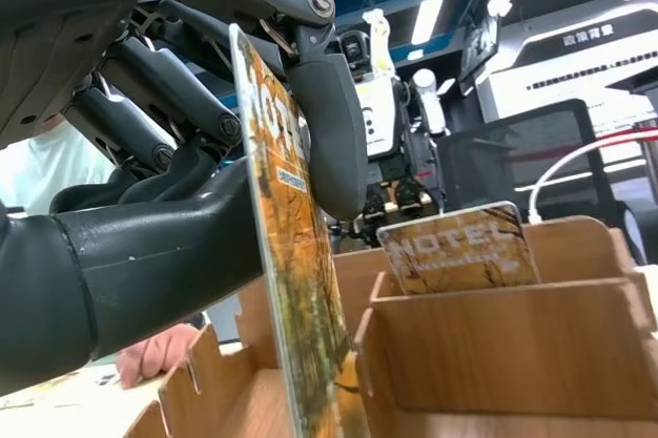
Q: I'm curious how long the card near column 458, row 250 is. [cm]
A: 5.7
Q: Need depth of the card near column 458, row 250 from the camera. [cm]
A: 20.0
